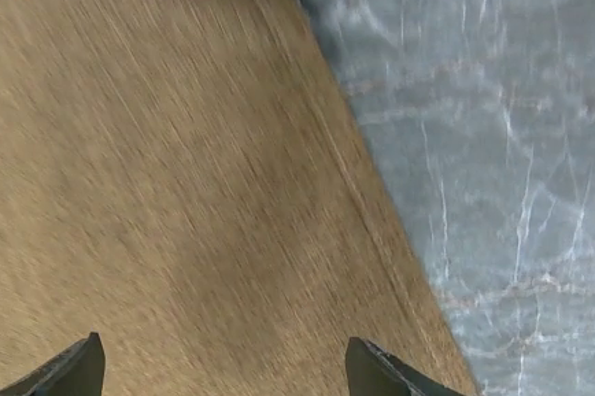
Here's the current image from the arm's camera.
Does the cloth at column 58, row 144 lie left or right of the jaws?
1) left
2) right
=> 1)
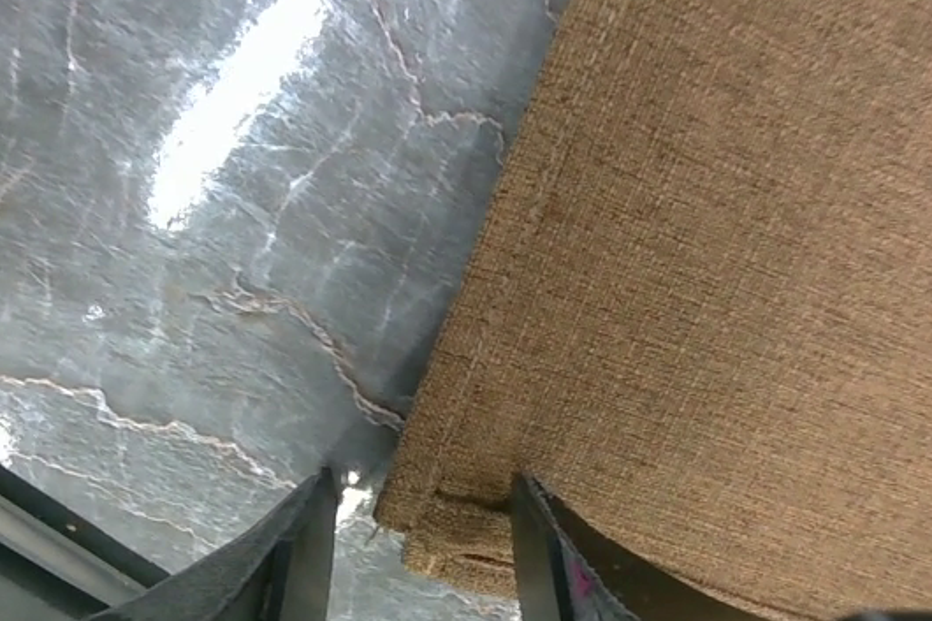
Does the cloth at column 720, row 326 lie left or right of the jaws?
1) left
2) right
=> 2)
